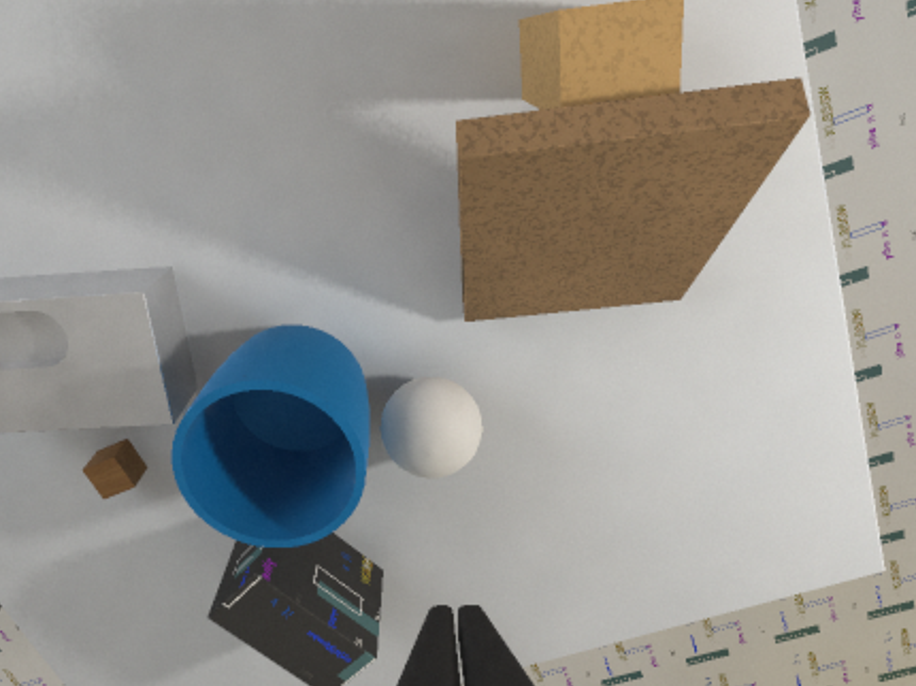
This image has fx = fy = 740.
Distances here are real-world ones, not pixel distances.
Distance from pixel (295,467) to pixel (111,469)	11.0 cm
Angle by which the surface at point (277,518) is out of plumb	1°
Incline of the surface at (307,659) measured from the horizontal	0°
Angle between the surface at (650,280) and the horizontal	49°
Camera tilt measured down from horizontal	68°
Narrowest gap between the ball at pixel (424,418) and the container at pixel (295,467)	0.7 cm
